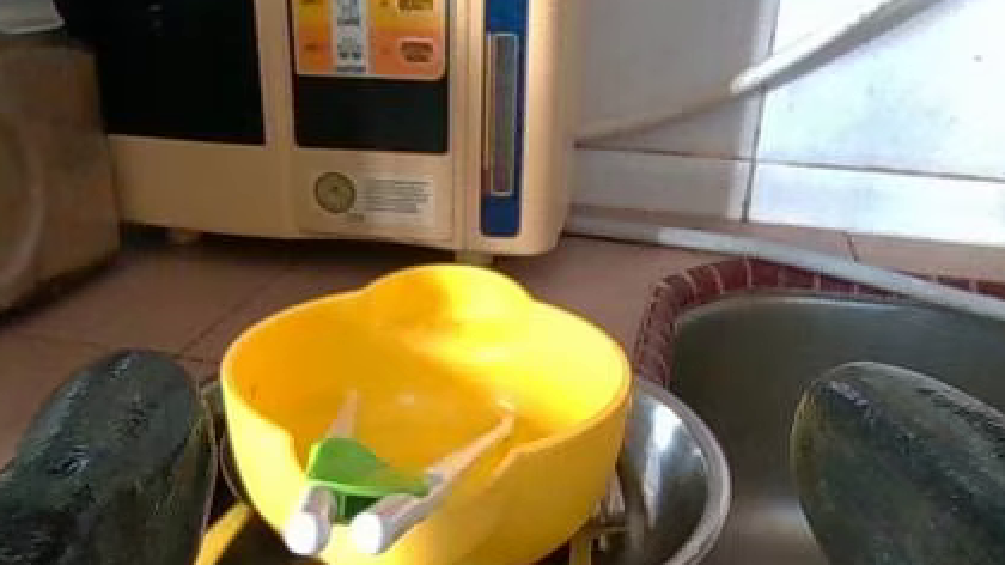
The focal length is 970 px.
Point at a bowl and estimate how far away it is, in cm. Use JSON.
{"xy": [443, 350], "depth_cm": 31.4}
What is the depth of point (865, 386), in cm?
9.7
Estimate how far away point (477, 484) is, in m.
0.208
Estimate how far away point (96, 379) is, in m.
0.090
